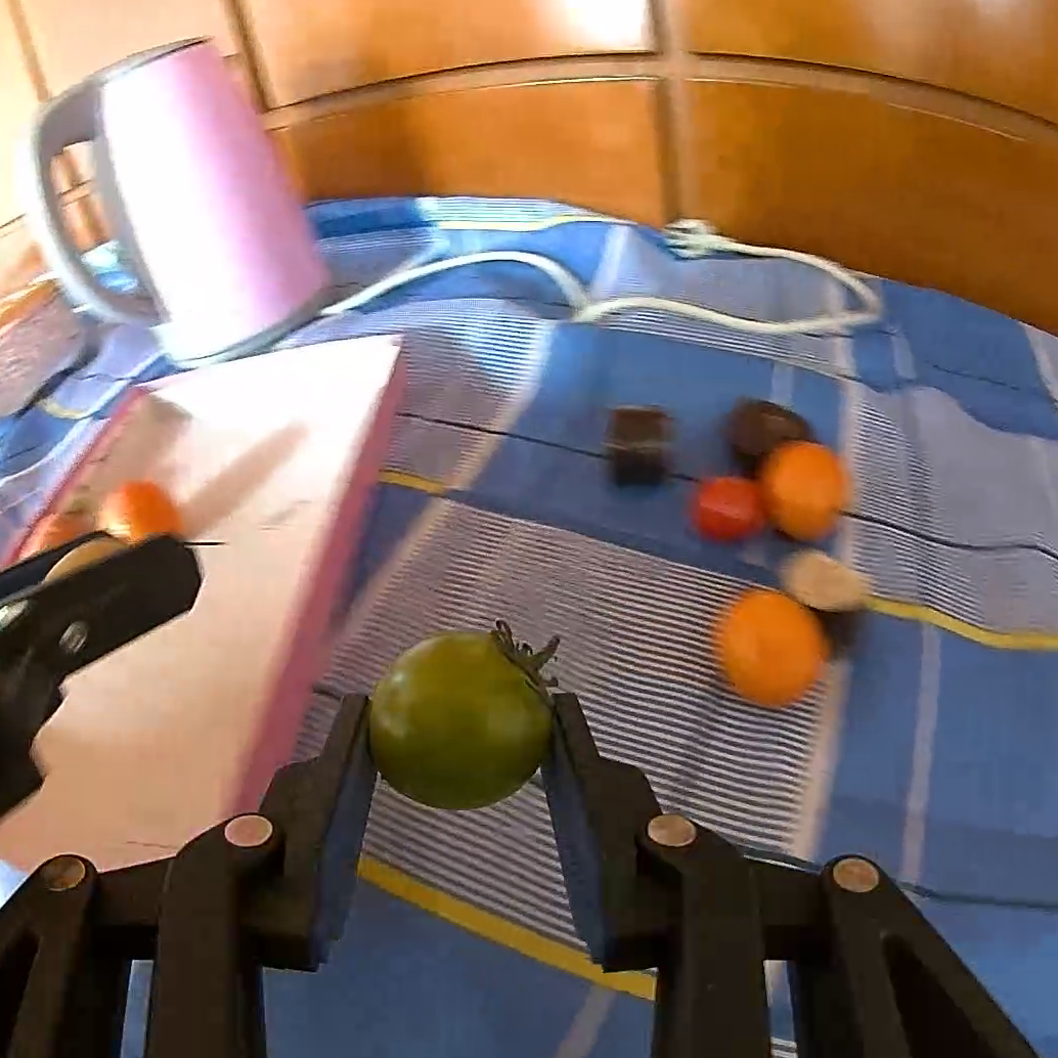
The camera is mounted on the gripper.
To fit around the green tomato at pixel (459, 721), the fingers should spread 1.2 inches.
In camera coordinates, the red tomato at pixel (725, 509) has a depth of 8.8 inches.
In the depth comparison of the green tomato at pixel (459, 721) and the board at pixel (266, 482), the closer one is the green tomato.
